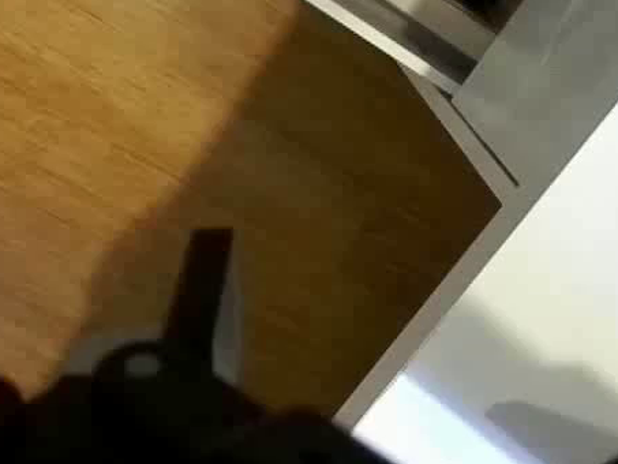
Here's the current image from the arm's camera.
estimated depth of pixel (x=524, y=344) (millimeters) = 682
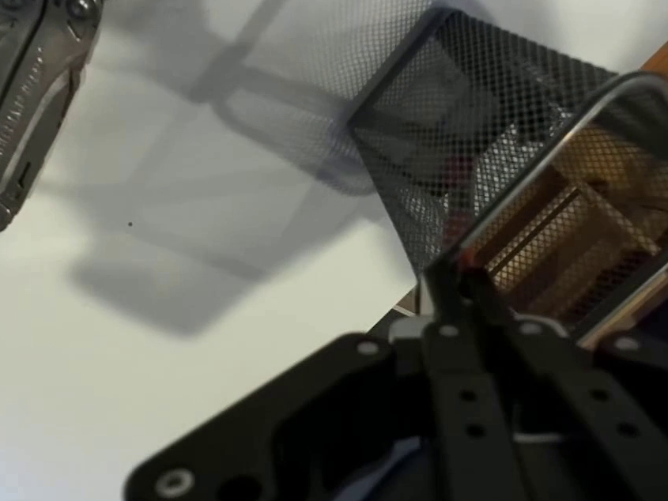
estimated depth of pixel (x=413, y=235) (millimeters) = 190
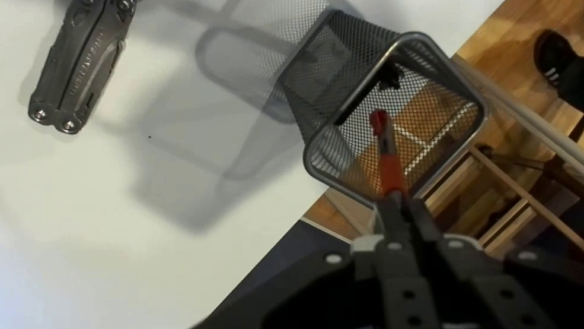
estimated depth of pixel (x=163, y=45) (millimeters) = 299
